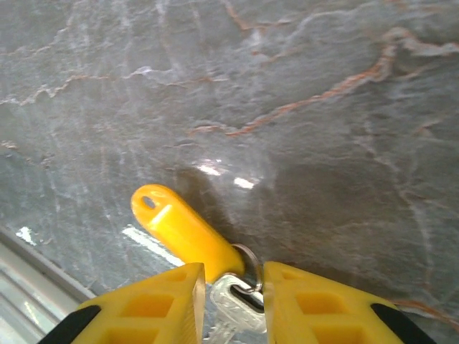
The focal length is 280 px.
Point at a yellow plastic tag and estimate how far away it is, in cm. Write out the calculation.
Position in the image: (183, 229)
Endpoints: (137, 190), (226, 271)
Size in the image = √((226 - 137)² + (271 - 190)²) = 120 px
Physical size ≈ 4.2 cm
Depth = focal length × physical size / size in the image = 280 × 4.2 / 120 = 9.8 cm
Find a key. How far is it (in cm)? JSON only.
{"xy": [240, 304], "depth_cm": 10.1}
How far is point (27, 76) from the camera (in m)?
0.136
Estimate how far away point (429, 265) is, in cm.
6.9
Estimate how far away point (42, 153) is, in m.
0.147
